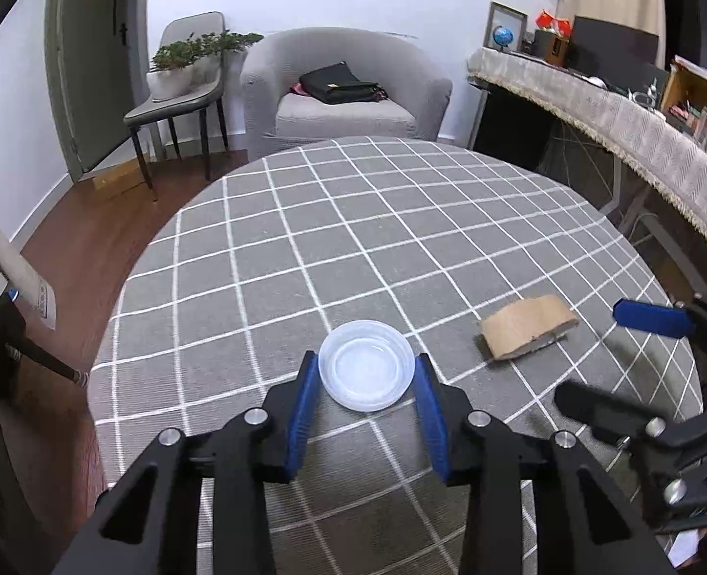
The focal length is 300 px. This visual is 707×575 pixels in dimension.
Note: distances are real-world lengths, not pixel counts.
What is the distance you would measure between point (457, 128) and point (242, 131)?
47.13 inches

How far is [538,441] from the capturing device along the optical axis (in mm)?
66

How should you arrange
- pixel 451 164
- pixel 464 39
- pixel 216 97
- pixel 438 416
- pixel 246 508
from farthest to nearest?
pixel 464 39
pixel 216 97
pixel 451 164
pixel 438 416
pixel 246 508

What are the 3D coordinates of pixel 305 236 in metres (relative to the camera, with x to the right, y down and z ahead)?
(-0.032, -0.034, 0.197)

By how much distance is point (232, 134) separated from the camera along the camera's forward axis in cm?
138.4

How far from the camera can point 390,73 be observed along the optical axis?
3.286ft

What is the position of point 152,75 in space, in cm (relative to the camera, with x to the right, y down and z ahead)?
(-83.7, -85.7, 78.2)

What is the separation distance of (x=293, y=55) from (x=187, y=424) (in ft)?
4.489

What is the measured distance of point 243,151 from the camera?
1433mm

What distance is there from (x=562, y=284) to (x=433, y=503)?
0.177 meters

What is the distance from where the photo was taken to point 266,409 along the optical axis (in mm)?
87

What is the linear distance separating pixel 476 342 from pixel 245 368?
11.9 cm

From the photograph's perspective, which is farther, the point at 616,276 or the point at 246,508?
the point at 616,276

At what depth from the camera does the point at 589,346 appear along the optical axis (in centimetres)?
14.9

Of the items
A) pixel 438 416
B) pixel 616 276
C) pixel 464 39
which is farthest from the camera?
pixel 464 39

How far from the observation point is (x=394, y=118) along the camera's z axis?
898mm

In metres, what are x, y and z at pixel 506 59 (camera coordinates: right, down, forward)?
(0.673, -1.023, 0.925)

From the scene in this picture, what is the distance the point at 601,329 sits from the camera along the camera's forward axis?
6.24 inches

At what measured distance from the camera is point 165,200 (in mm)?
1116

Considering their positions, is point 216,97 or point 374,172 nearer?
point 374,172

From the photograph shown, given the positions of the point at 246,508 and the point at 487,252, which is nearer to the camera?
the point at 246,508

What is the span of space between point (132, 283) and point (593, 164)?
162.5cm

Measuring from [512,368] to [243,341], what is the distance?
0.140m
